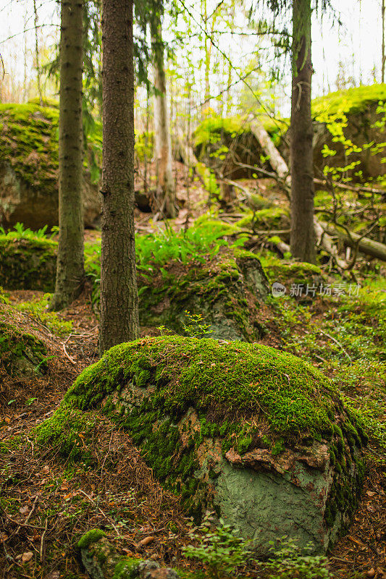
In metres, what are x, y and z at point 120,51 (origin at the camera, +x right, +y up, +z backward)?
(-0.77, 2.51, -3.68)

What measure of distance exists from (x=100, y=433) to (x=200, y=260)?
3.21 m

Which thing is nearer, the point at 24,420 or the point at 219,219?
the point at 24,420

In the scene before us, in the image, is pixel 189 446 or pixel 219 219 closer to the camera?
pixel 189 446

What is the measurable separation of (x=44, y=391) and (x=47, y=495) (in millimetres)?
1478

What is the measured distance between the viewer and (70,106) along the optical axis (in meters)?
5.56

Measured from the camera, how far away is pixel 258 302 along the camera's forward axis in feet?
18.5

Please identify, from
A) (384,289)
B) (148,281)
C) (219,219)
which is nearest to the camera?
(148,281)

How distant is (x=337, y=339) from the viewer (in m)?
5.04

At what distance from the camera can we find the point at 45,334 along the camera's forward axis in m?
4.54

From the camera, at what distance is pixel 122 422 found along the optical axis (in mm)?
2764

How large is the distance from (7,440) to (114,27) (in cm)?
409

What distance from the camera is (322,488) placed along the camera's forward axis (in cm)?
209

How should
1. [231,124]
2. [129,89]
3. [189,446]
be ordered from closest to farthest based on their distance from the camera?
[189,446]
[129,89]
[231,124]

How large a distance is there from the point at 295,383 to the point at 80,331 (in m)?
3.41

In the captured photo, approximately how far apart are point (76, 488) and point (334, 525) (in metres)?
1.66

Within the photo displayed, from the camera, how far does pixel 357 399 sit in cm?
357

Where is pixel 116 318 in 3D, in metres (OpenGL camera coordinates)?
(-0.83, -0.31, -3.76)

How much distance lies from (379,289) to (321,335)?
1.97 metres

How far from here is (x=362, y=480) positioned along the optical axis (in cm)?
256

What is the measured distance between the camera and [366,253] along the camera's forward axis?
8633 millimetres

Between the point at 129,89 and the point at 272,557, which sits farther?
the point at 129,89

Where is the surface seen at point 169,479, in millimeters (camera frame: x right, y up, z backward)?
(-157, -1285, -2352)
